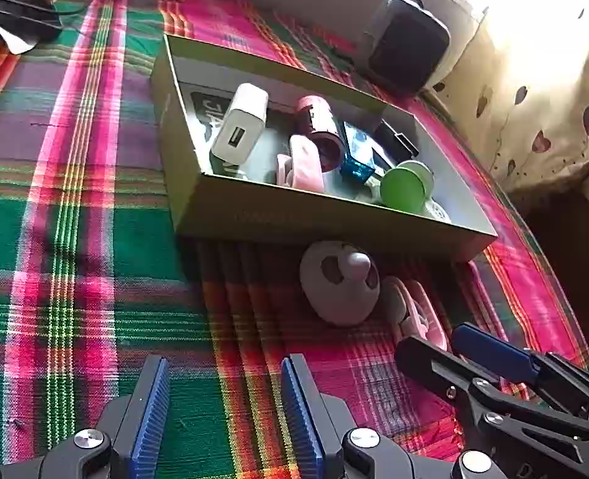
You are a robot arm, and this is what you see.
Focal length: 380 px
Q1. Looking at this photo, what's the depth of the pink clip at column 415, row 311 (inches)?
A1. 7.2in

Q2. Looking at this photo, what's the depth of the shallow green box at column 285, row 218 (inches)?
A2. 6.6in

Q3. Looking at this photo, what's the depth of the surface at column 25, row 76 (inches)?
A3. 7.0in

